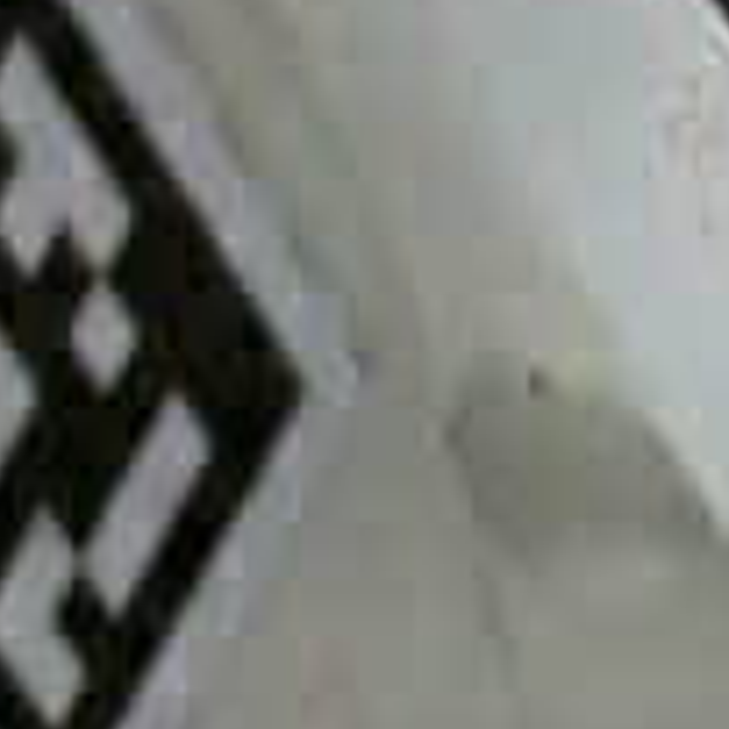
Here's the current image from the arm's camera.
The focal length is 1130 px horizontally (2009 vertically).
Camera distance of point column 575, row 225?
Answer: 6.7 in
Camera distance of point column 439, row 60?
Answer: 6.7 in
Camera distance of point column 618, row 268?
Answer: 6.7 in
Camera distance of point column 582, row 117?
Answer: 6.7 in
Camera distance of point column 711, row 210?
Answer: 6.6 in
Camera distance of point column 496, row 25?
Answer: 6.6 in
